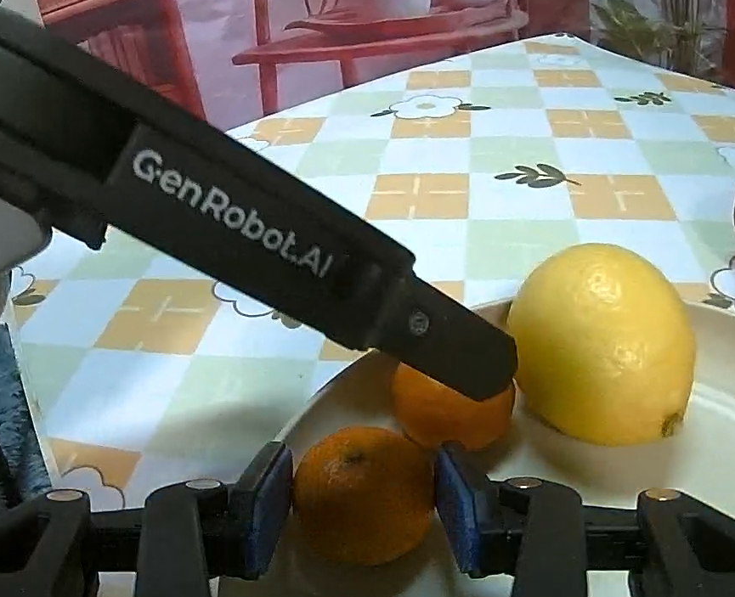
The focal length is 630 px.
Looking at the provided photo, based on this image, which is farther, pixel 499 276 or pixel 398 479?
pixel 499 276

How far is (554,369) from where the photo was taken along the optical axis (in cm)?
16.3

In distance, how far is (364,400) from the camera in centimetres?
18.9

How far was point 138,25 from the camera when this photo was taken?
802 mm

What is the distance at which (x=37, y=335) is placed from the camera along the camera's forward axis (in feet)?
0.914

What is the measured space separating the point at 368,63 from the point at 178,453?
2.601ft

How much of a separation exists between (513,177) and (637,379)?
21.0cm

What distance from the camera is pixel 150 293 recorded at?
0.295m

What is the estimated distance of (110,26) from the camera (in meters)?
0.794

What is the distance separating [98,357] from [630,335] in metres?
0.211

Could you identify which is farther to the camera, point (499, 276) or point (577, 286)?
point (499, 276)

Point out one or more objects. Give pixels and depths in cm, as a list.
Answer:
- lemon [606,344]: 15.6 cm

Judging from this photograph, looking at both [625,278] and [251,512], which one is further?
[625,278]

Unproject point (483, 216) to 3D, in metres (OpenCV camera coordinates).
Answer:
(0.057, -0.040, 0.311)

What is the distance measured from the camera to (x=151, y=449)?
0.210m

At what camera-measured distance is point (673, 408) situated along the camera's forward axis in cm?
15.4

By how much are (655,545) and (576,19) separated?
981mm

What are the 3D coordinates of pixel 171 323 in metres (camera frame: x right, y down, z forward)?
(-0.086, 0.011, 0.271)
